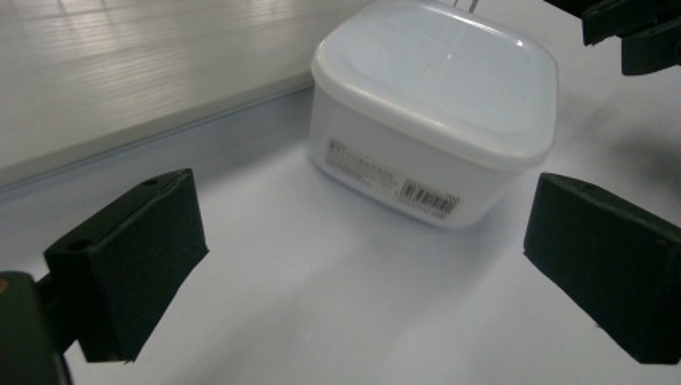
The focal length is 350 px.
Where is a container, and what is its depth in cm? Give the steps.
Position in the image: (436, 84)
Opposite edges: (313, 60), (544, 158)
Size in the image = √((544 - 313)² + (158 - 60)²) = 251 px
Real size ≈ 10.5 cm
Depth = focal length · real size / size in the image = 350 · 10.5 / 251 = 14.6 cm
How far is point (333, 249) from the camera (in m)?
0.167
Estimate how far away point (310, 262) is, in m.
0.161
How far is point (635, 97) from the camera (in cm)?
32.9
